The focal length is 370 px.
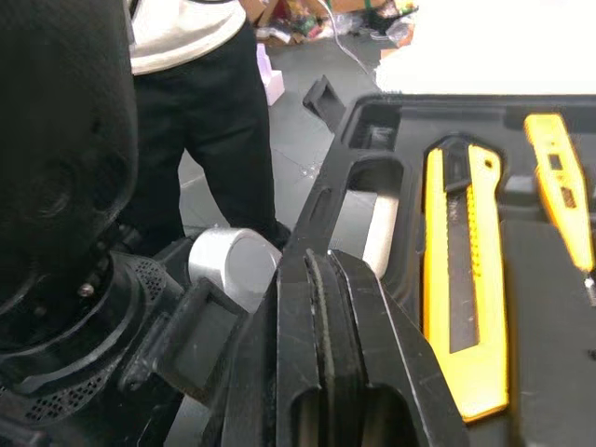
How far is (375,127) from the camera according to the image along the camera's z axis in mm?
252

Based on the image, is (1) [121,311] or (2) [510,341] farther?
(1) [121,311]

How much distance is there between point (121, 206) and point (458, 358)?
16.7 centimetres

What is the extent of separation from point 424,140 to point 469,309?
0.381 ft

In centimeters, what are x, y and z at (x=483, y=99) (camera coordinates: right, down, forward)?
(12.1, -8.1, 23.6)

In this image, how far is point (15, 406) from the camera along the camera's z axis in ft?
0.612

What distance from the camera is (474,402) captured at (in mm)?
117

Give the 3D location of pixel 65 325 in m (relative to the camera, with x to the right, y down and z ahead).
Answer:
(-0.116, 0.051, 0.184)

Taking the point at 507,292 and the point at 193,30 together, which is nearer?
the point at 507,292

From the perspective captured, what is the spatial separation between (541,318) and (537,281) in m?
0.017

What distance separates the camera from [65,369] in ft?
0.626

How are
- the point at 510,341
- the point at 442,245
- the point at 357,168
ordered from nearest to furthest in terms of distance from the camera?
the point at 510,341, the point at 442,245, the point at 357,168

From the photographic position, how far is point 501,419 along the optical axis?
11.5 cm

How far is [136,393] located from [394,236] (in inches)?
6.63

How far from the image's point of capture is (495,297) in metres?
0.139

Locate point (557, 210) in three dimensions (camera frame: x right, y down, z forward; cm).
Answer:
(12.1, -0.6, 16.8)

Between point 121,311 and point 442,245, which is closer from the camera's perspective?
point 442,245

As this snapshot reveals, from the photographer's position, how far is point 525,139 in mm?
206

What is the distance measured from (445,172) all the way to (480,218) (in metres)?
0.036

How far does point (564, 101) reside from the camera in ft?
0.720

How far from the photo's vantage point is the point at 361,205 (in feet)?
0.674

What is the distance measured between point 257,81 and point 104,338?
545 mm

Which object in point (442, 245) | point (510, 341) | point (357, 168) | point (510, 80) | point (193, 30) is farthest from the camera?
point (193, 30)
